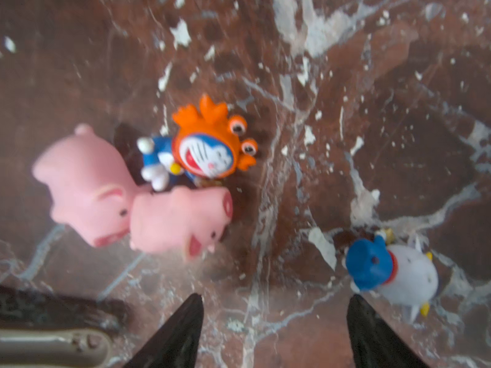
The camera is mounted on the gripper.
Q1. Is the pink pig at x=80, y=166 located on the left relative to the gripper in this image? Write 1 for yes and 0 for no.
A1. 1

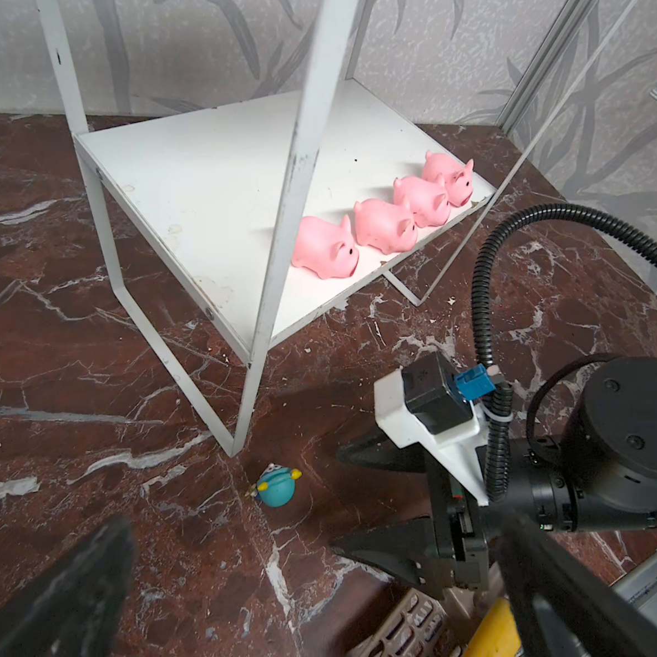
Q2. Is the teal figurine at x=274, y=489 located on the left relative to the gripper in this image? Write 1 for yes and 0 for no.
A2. 1

